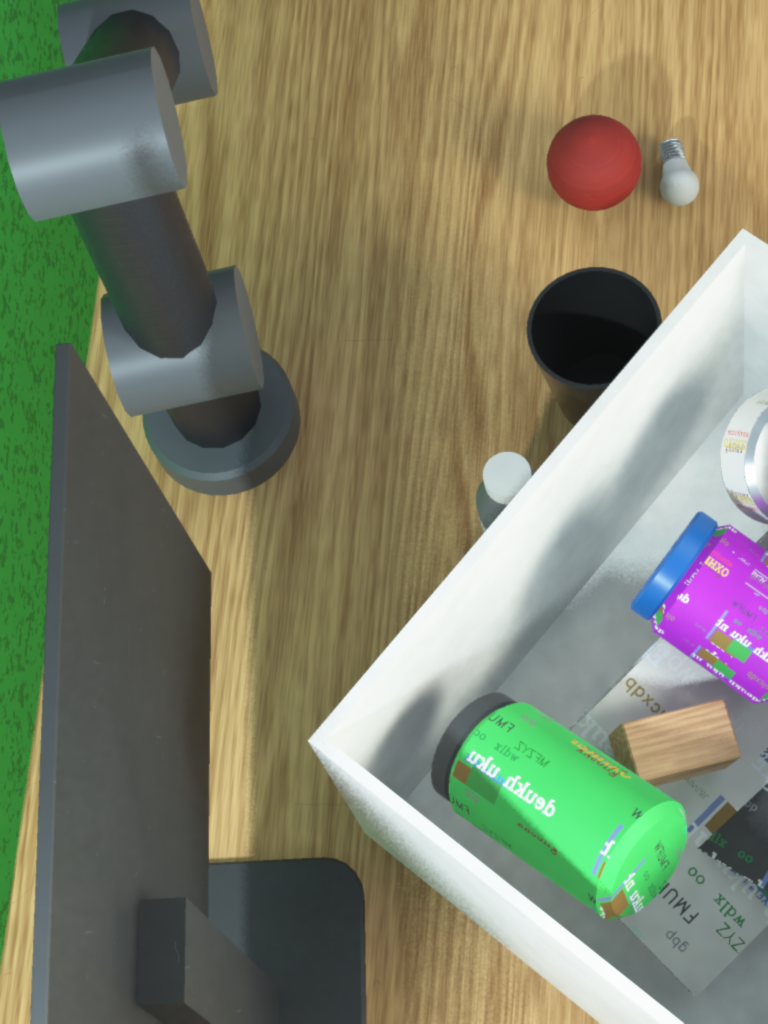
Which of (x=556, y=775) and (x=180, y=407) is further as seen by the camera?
(x=180, y=407)

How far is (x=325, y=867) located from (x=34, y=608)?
0.709 metres

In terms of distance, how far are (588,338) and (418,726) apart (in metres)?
0.316

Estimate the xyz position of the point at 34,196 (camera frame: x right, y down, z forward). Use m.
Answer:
(-0.194, -0.175, 1.287)

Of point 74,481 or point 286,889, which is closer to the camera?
point 74,481

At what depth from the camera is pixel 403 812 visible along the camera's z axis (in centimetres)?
127.6

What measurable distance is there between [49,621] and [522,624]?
0.446 metres

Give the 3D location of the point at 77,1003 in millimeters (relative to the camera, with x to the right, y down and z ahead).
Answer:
(-144, 231, 1088)

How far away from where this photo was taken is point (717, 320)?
1.422 metres

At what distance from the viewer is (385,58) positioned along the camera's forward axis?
1.715m

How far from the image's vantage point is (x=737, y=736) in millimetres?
1408

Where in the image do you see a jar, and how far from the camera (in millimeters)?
[560,804], 1299 millimeters

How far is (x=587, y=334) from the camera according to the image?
1.575m

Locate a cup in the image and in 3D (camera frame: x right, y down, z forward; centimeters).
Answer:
(589, 333), at (14.0, -12.1, 157.4)

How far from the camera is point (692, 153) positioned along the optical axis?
5.413 ft

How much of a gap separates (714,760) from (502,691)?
199mm

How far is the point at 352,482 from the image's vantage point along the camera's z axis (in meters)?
1.593

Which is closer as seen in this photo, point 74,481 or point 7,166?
point 74,481

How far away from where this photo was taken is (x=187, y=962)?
1.207 metres
